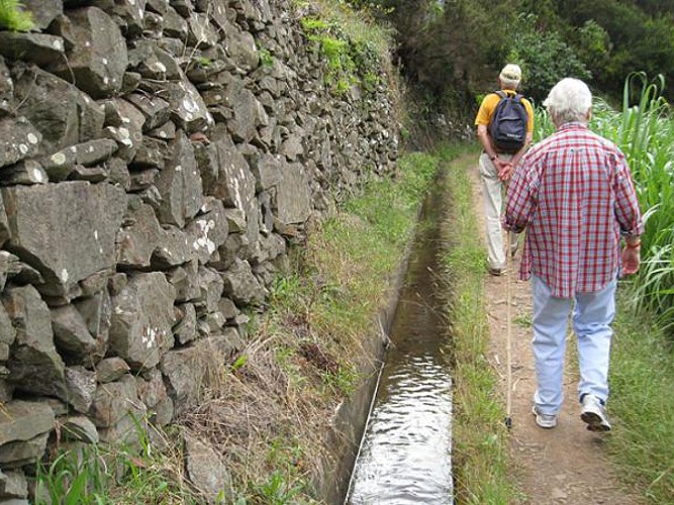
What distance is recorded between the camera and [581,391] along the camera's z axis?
397cm

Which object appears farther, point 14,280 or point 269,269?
point 269,269

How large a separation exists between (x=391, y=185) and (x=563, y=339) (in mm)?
7838

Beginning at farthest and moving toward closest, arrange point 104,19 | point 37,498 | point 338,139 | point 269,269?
1. point 338,139
2. point 269,269
3. point 104,19
4. point 37,498

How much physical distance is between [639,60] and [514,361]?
2573 cm

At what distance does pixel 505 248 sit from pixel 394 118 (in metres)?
5.95

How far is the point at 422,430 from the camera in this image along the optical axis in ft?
15.3

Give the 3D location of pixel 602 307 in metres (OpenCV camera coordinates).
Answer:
(1.52, 0.32, 3.98)

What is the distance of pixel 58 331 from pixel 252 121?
2.66 metres

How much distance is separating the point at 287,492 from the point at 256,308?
69.2 inches

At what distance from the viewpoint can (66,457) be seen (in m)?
2.60

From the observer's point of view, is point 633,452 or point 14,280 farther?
point 633,452

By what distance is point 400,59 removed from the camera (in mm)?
17186

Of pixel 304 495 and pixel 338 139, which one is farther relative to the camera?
pixel 338 139

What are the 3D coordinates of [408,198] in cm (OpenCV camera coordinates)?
(120, -91, 1165)

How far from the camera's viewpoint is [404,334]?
6371 mm

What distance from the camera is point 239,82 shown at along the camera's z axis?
15.9ft

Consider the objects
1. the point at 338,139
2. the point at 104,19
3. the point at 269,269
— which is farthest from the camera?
the point at 338,139

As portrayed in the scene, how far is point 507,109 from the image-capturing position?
6.85 meters

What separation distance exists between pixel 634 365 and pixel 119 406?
3.21 metres

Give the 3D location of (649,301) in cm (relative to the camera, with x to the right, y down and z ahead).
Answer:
(245, 38, 544)

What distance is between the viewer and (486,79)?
1981 cm

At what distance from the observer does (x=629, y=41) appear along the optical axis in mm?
28085
